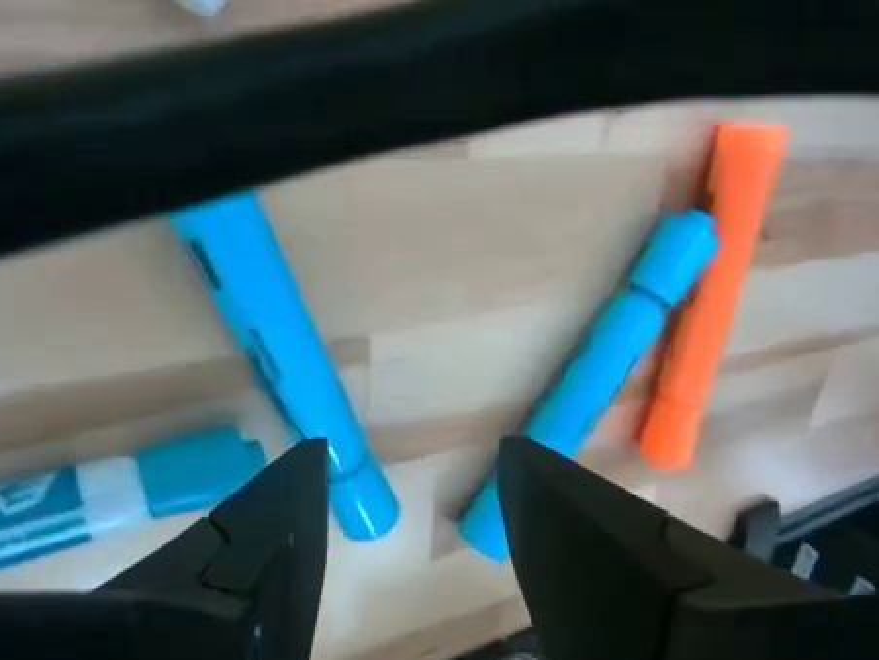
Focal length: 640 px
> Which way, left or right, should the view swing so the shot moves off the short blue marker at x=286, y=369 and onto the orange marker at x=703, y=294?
right
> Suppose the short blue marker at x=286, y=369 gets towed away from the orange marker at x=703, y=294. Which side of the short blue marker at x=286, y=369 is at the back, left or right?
right
